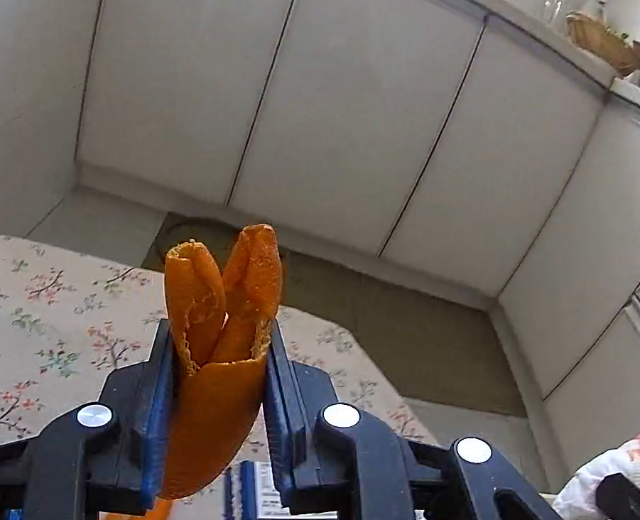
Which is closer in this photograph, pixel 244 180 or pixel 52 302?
pixel 52 302

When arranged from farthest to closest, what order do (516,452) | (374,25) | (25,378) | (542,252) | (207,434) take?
1. (542,252)
2. (516,452)
3. (374,25)
4. (25,378)
5. (207,434)

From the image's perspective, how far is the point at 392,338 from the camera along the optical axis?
1020 mm

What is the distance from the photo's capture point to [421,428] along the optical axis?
480 mm

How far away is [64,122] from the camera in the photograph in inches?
31.45

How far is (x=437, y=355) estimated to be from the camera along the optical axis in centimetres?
103.1

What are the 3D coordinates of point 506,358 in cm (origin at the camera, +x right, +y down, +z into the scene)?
(53.3, 27.6, 113.8)

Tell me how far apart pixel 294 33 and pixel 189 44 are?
8.70 inches

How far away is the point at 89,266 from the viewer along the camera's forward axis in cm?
44.2

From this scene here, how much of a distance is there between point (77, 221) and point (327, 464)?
3.286ft

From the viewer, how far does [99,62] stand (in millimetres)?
801

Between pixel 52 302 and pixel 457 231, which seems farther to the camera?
pixel 457 231

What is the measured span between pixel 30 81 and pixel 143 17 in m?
0.29

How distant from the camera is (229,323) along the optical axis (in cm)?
10.4

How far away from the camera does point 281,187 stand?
1.00 meters

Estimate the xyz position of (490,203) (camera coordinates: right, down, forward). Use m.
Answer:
(0.436, -0.132, 1.044)

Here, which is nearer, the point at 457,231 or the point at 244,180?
the point at 244,180

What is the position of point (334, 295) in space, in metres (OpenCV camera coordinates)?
(0.035, 0.086, 1.059)

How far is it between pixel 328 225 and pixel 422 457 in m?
1.00

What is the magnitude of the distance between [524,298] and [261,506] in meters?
0.99

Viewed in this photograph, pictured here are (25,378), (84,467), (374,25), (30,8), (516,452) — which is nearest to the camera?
(84,467)

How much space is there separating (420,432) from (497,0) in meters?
0.83

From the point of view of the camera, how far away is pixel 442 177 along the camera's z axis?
39.39 inches
